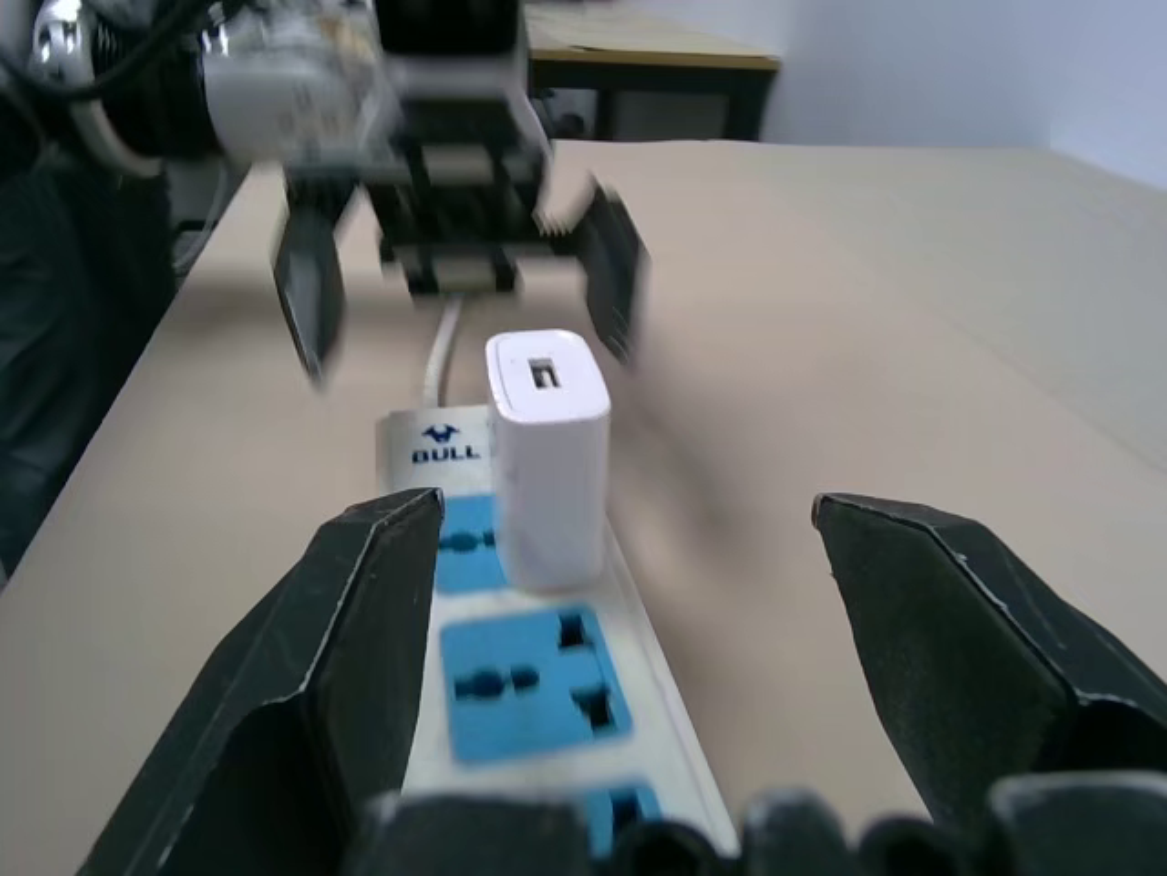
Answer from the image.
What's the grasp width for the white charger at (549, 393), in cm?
2.6 cm
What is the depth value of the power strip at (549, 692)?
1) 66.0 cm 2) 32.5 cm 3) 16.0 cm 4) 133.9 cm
3
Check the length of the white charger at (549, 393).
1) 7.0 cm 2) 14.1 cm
1
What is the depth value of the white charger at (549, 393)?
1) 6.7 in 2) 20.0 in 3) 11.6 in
1
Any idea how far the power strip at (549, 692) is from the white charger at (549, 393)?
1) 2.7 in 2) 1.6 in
1
